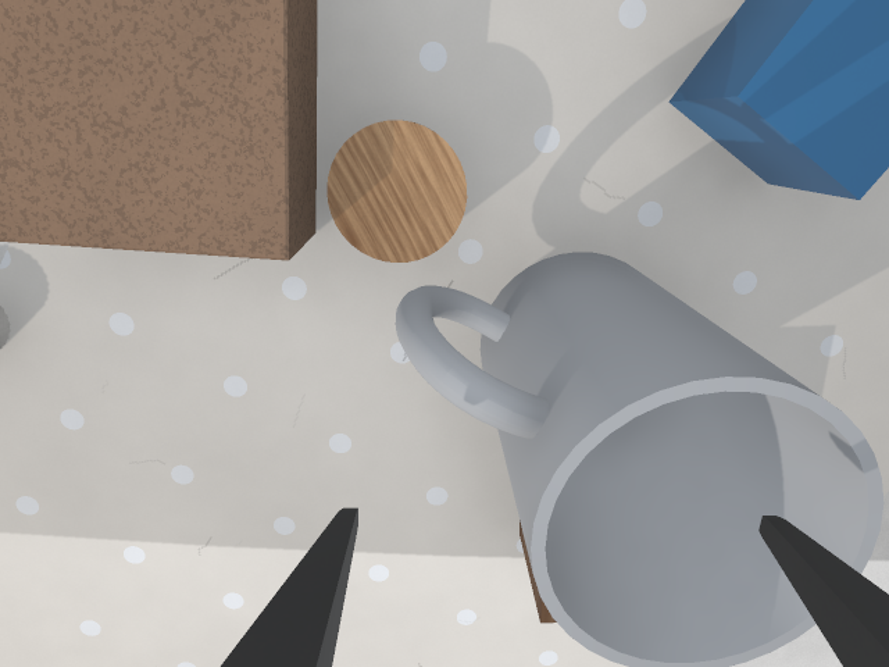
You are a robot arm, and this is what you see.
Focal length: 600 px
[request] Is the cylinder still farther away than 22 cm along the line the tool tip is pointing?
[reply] no
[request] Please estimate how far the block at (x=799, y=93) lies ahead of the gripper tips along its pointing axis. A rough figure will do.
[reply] 7 cm
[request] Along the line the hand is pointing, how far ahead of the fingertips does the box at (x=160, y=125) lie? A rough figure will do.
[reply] 7 cm
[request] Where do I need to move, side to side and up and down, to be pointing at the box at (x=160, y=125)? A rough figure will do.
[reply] left 10 cm; up 7 cm
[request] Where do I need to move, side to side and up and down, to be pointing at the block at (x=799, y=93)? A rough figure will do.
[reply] right 7 cm; up 8 cm
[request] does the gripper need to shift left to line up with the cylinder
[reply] yes
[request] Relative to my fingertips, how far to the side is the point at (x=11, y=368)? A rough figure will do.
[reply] left 19 cm
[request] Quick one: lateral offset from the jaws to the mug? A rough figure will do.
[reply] right 5 cm
